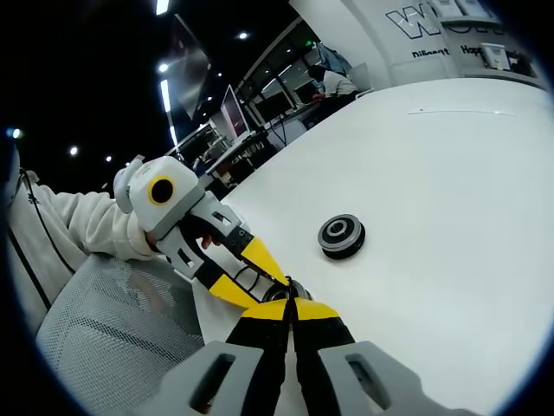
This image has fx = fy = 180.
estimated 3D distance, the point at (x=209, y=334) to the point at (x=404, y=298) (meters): 0.193
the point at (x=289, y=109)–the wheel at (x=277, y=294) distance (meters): 2.931
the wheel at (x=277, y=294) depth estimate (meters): 0.134
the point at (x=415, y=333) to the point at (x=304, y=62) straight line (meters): 4.007
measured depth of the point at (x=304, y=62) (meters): 2.700
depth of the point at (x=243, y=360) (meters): 0.045
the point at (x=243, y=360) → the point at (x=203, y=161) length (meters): 4.122
